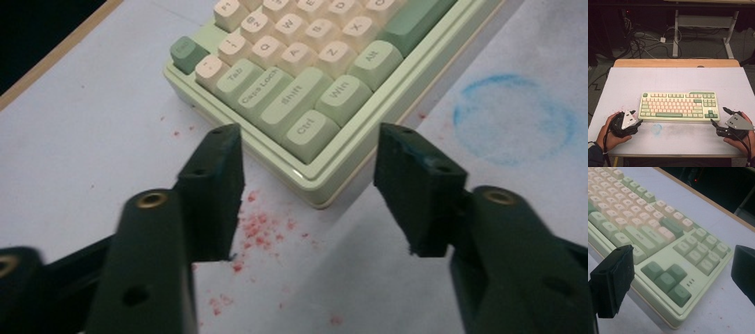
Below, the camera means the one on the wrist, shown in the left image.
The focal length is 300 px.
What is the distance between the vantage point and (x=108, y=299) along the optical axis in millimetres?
50
